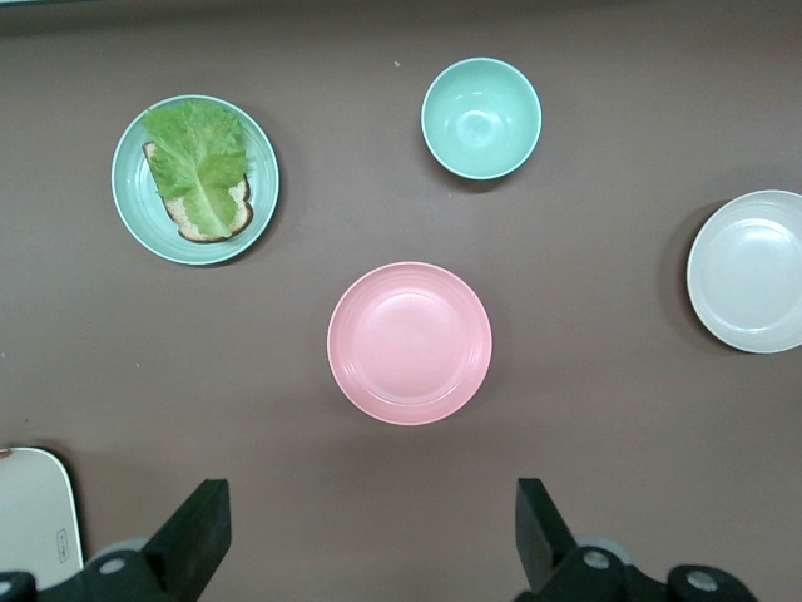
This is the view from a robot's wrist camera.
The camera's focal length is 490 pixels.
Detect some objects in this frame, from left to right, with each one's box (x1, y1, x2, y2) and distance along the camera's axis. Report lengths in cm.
1. white cutting board: [0, 448, 84, 591]; 60.9 cm
2. mint green plate: [112, 95, 279, 266]; 58.7 cm
3. bread slice: [143, 142, 253, 243]; 57.6 cm
4. green lettuce leaf: [144, 99, 247, 237]; 56.5 cm
5. pink plate: [327, 262, 492, 425]; 59.9 cm
6. mint green bowl: [421, 58, 541, 179]; 58.2 cm
7. white plate: [687, 191, 802, 354]; 58.5 cm

